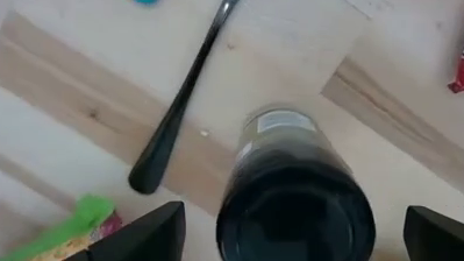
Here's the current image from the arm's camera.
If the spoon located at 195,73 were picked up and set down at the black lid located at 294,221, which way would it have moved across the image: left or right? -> right
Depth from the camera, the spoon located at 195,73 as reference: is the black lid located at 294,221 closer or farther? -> closer
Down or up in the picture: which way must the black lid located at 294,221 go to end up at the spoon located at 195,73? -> up
